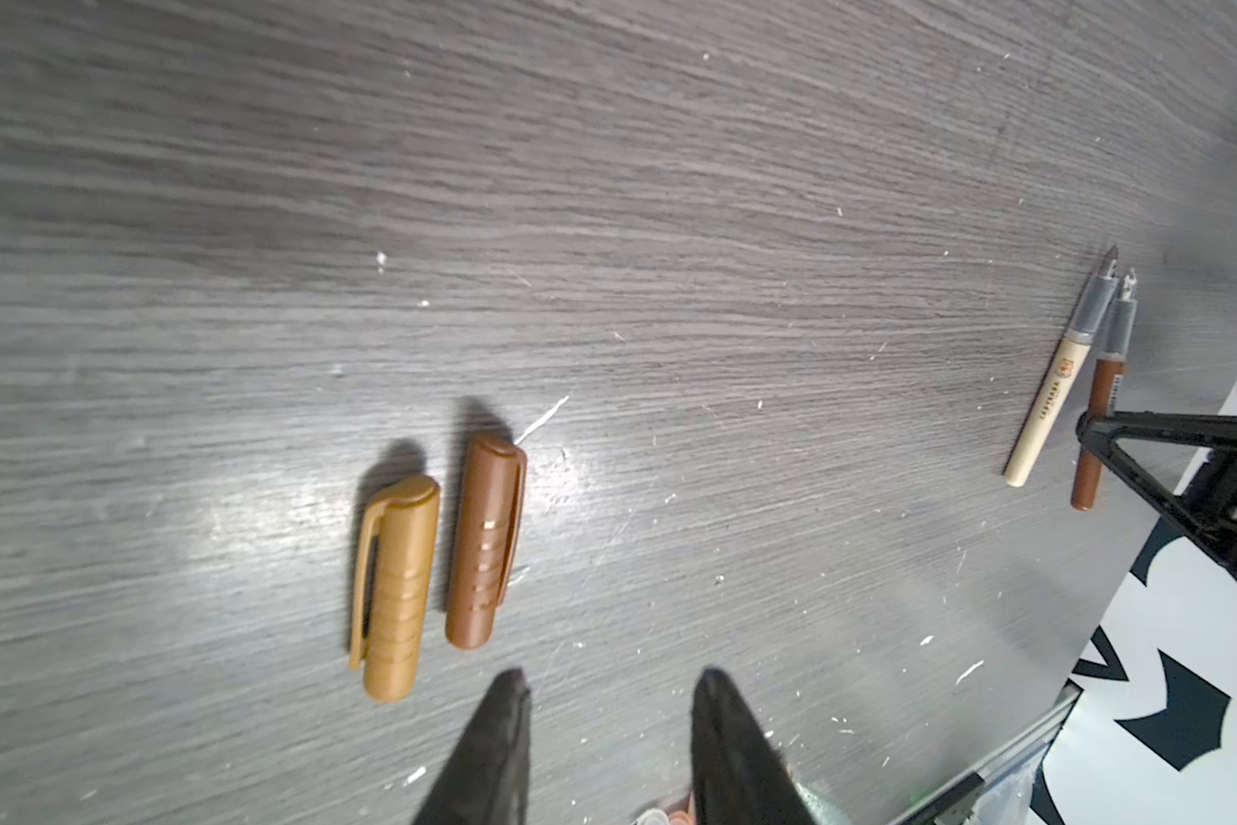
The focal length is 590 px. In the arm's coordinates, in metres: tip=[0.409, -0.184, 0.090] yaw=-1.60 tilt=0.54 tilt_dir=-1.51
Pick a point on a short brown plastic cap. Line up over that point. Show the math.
Short brown plastic cap: at (482, 543)
Where the gripper would land: (471, 502)
Error right in the image ~ 0.000 m
Error up in the image ~ -0.011 m
Image right, in the arm's axes = (cos(yaw), sin(yaw)) = (cos(-1.60), sin(-1.60)) = (-0.029, -1.000)
Image up, in the arm's axes = (-sin(yaw), cos(yaw)) = (1.000, -0.029)
Move = error right * image right + error up * image up = 0.000 * (-0.029, -1.000) + (-0.011) * (1.000, -0.029) = (-0.011, 0.000) m
Goal = tip + move = (0.409, -0.184) + (-0.011, 0.000) = (0.398, -0.184) m
Distance to move = sqrt((-0.011)**2 + 0.000**2) = 0.011 m
Lined up before moving (within 0.02 m)? 0.011 < 0.02, so yes
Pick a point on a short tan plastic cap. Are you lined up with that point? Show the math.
Short tan plastic cap: at (394, 591)
Where the gripper would land: (471, 502)
Error right in the image ~ -0.022 m
Error up in the image ~ -0.016 m
Image right, in the arm's axes = (cos(yaw), sin(yaw)) = (cos(-1.60), sin(-1.60)) = (-0.029, -1.000)
Image up, in the arm's axes = (-sin(yaw), cos(yaw)) = (1.000, -0.029)
Move = error right * image right + error up * image up = -0.022 * (-0.029, -1.000) + (-0.016) * (1.000, -0.029) = (-0.015, 0.022) m
Goal = tip + move = (0.409, -0.184) + (-0.015, 0.022) = (0.394, -0.162) m
Distance to move = sqrt((-0.015)**2 + 0.022**2) = 0.027 m
Lined up (within 0.02 m)? 0.027 >= 0.02, so no
